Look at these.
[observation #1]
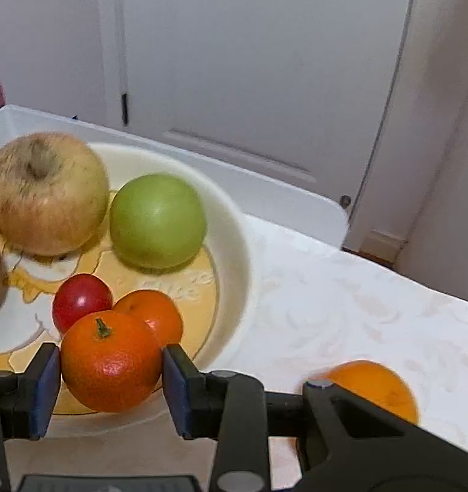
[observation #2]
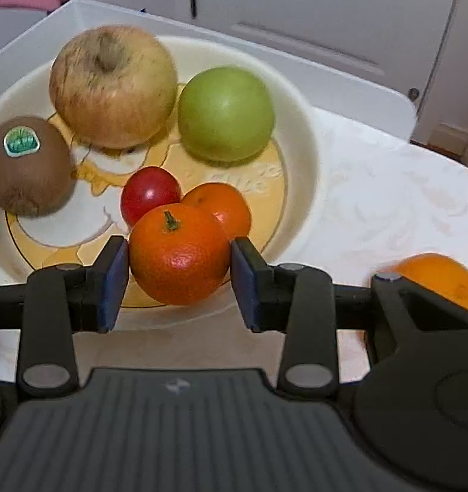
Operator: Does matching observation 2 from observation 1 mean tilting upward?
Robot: no
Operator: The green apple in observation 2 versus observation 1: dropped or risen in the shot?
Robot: risen
